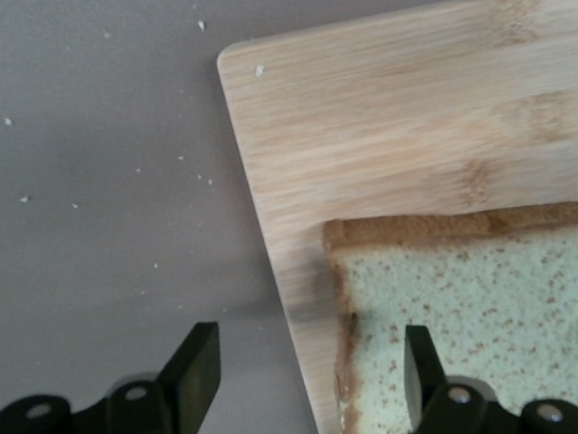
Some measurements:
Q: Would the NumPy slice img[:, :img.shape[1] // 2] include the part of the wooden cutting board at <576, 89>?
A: No.
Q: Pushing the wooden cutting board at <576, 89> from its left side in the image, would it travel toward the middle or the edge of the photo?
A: The edge.
